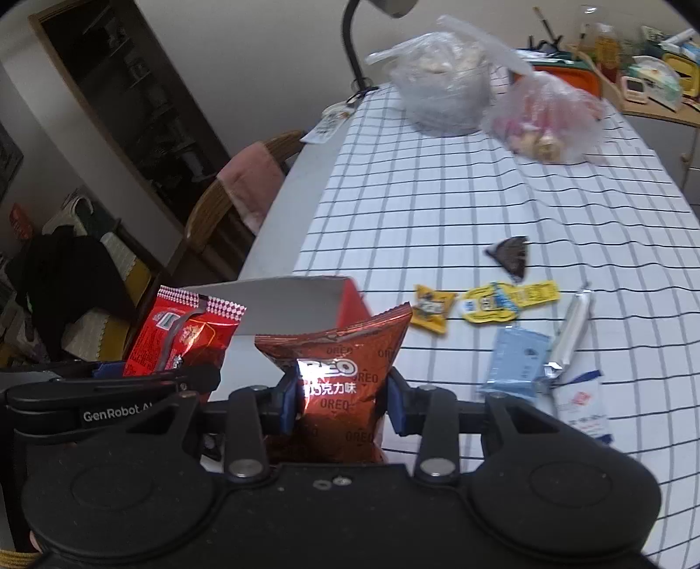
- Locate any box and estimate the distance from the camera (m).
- (302, 298), 0.344 m
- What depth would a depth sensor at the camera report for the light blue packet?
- approx. 0.284 m
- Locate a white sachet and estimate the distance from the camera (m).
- (582, 403), 0.234 m
